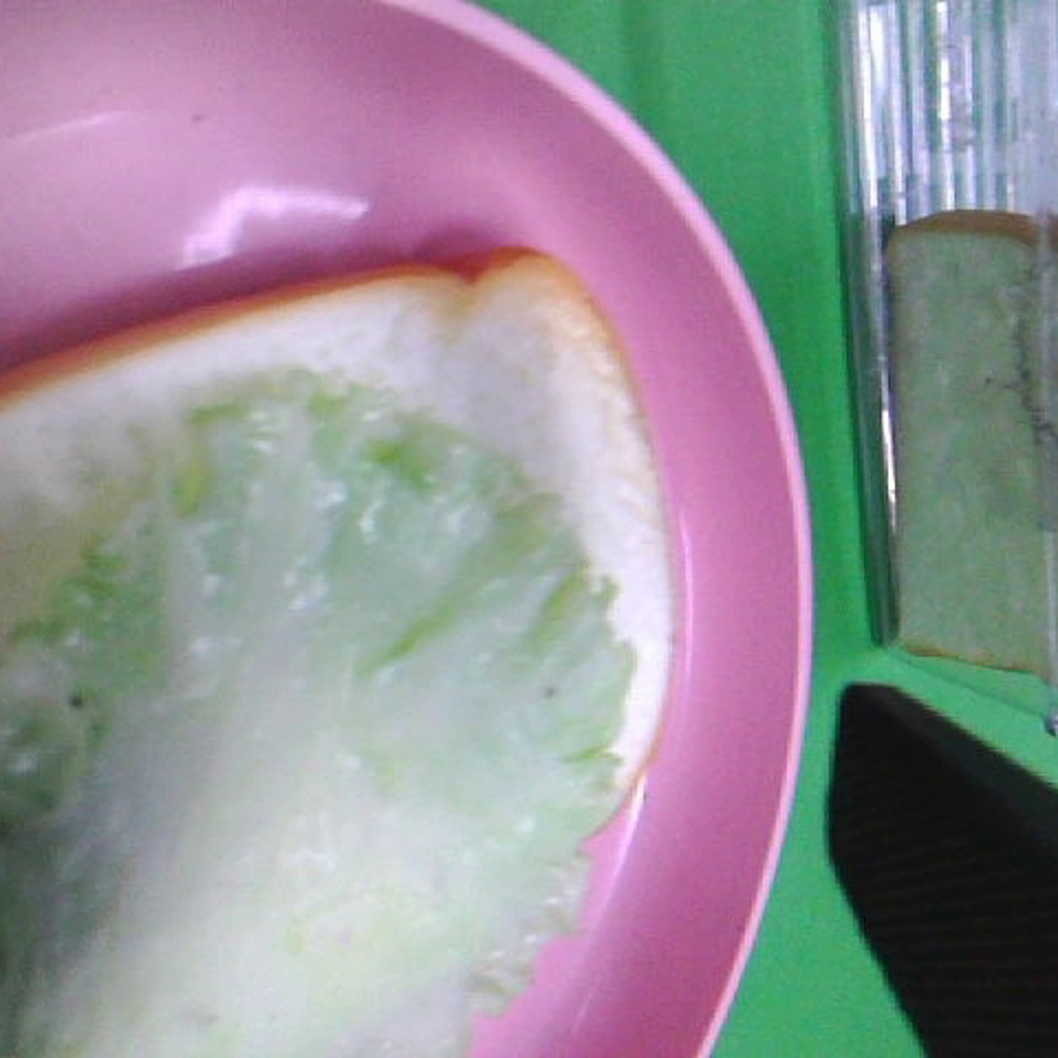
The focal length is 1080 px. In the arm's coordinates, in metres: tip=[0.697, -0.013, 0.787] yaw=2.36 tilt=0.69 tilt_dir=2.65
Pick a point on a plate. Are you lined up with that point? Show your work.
Plate: pixel (7, 181)
Where the gripper would land if it went straight down: (323, 691)
Offset right in the picture: about -0.031 m
Offset up in the picture: about 0.062 m
Picture right, in the arm's axes = (cos(yaw), sin(yaw)) = (cos(2.36), sin(2.36)) = (-0.710, 0.704)
Picture up, in the arm's axes = (-sin(yaw), cos(yaw)) = (-0.704, -0.710)
Move = offset right * picture right + offset up * picture up = -0.031 * (-0.710, 0.704) + 0.062 * (-0.704, -0.710) = (-0.022, -0.066) m
Target = tip + move = (0.697, -0.013) + (-0.022, -0.066) = (0.675, -0.079) m
Distance to move = sqrt((-0.022)^2 + (-0.066)^2) = 0.070 m
Lined up (within 0.02 m)? 0.070 >= 0.02, so no
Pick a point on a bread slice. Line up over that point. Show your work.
Bread slice: pixel (997, 474)
Where the gripper would land if it went straight down: (323, 691)
Offset right in the picture: about 0.172 m
Offset up in the picture: about 0.013 m
Picture right, in the arm's axes = (cos(yaw), sin(yaw)) = (cos(2.36), sin(2.36)) = (-0.710, 0.704)
Picture up, in the arm's axes = (-sin(yaw), cos(yaw)) = (-0.704, -0.710)
Move = offset right * picture right + offset up * picture up = 0.172 * (-0.710, 0.704) + 0.013 * (-0.704, -0.710) = (-0.131, 0.112) m
Target = tip + move = (0.697, -0.013) + (-0.131, 0.112) = (0.566, 0.099) m
Distance to move = sqrt((-0.131)^2 + 0.112^2) = 0.172 m
Lined up to begin with (within 0.02 m)? 0.172 >= 0.02, so no
